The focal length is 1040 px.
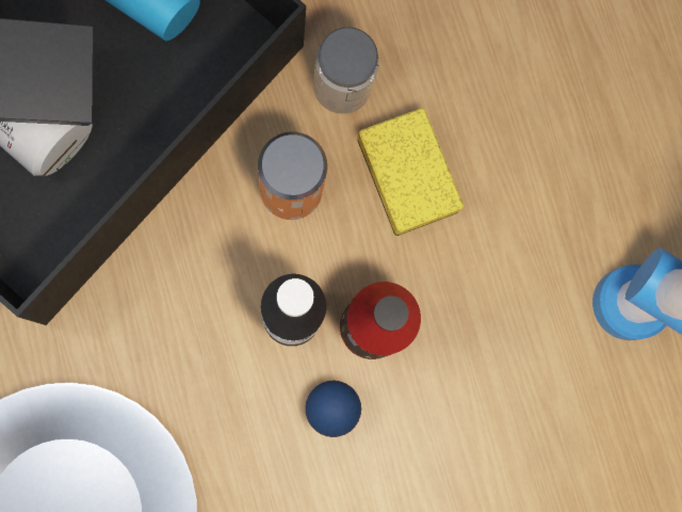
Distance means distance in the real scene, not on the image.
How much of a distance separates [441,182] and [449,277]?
0.333ft

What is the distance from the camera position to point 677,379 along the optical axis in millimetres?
1102

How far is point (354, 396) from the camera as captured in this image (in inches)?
40.79

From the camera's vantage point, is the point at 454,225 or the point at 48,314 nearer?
the point at 48,314

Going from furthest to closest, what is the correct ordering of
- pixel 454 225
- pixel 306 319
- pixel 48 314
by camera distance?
pixel 454 225 → pixel 48 314 → pixel 306 319

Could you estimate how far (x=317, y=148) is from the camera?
98.7 centimetres

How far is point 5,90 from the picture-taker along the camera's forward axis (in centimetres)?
96.1

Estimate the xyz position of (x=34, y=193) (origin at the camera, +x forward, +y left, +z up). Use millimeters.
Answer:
(1085, 318, 65)

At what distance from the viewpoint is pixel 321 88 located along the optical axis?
1.060 metres

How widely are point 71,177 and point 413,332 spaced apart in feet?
1.323

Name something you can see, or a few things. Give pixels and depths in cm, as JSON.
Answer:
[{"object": "sponge", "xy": [409, 172], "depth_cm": 108.1}, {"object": "can", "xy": [292, 175], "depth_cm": 98.2}, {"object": "jar", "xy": [345, 69], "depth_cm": 101.5}, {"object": "ball", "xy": [333, 409], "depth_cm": 102.1}]

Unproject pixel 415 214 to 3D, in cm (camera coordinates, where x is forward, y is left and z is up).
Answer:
(107.5, -7.6, 4.2)

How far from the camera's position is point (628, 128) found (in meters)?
1.135

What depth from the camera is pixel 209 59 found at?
1.115 meters

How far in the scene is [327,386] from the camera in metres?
1.035

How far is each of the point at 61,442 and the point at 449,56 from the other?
575 mm

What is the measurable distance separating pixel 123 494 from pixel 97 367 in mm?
130

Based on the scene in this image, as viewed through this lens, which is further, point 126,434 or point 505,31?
point 505,31
